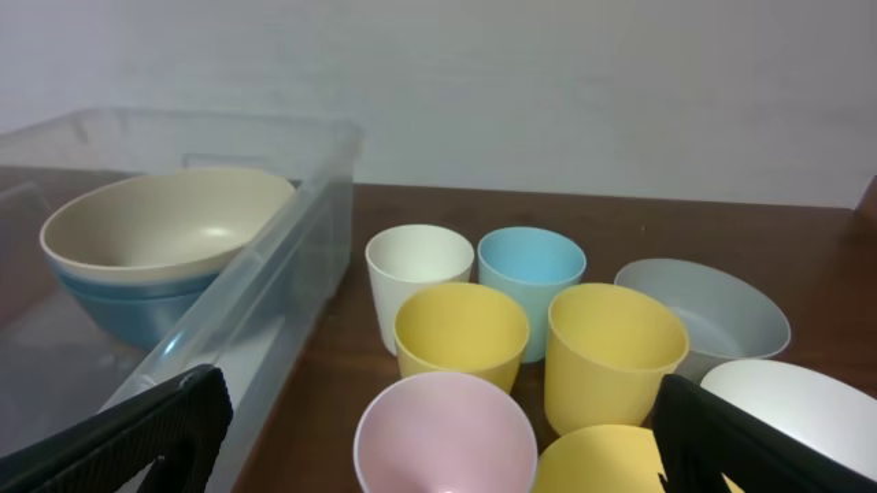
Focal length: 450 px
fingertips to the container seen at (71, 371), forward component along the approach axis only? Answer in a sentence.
The remaining forward travel before the fingers are even with the container seen at (71, 371) is 17.5 cm.
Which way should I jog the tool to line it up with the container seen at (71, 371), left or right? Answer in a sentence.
In the photo, the container seen at (71, 371) is found to the left of the gripper.
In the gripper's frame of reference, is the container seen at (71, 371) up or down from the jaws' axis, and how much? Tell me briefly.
Move 14.3 cm down.
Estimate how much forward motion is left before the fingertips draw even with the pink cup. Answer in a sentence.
Counting only the direction the gripper points, the pink cup is ahead of the jaw tips by 9.5 cm.
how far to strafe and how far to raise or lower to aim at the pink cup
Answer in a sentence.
Pointing the fingers straight at the pink cup calls for a shift of 0.5 cm right and 11.6 cm down.
